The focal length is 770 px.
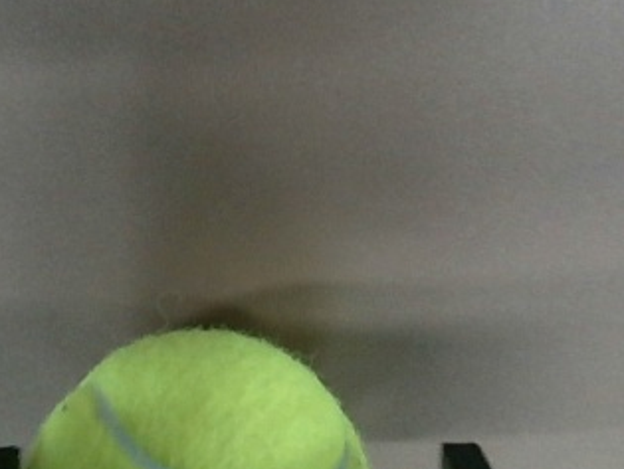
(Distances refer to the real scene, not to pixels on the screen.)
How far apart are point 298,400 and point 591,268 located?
0.070 m

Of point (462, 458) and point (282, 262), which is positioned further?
point (282, 262)

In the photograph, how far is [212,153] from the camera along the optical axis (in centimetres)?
15.7

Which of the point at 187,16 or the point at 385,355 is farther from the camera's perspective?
the point at 385,355

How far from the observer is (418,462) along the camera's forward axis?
192mm

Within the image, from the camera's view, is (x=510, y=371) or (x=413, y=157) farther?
(x=510, y=371)

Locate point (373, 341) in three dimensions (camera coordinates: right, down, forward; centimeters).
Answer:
(1.4, 2.4, 17.6)

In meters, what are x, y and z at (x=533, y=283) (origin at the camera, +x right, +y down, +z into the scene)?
(0.048, 0.011, 0.169)

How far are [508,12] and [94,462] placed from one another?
111 mm

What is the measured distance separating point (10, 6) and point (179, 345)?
7.4 cm

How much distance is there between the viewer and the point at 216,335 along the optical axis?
156 millimetres

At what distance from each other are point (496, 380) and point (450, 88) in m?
0.071

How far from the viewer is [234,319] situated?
0.175 metres

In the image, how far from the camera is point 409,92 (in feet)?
0.494

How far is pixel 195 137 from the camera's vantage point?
15.5cm

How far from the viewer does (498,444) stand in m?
0.189

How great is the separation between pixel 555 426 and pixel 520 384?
1.5 cm

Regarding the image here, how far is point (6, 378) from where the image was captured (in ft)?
0.599

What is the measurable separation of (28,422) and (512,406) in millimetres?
117

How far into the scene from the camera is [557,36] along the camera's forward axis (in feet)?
0.477

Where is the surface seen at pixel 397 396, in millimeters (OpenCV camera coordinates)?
(20, 38, 183)
